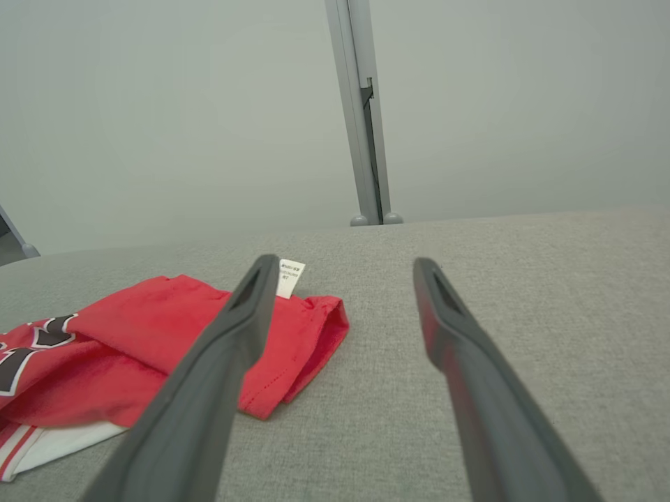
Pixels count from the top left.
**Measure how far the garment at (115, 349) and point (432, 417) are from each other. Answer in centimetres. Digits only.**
20.3

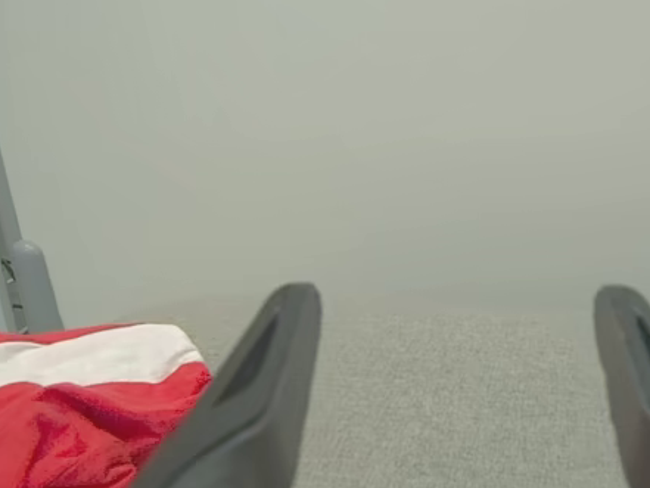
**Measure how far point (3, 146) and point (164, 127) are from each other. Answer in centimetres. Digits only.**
21.6

